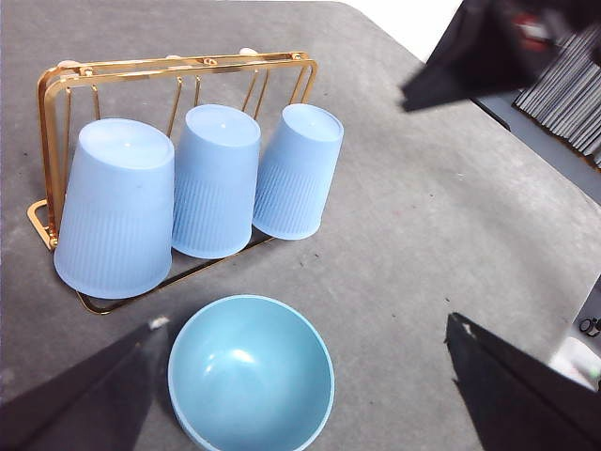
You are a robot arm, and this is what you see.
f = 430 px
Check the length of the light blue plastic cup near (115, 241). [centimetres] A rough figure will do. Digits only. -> 13
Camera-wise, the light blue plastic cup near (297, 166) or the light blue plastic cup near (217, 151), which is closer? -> light blue plastic cup near (217, 151)
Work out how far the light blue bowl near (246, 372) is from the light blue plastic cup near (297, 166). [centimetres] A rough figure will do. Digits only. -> 18
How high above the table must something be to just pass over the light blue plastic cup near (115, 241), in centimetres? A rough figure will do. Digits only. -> 15
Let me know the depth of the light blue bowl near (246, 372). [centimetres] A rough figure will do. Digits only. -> 35
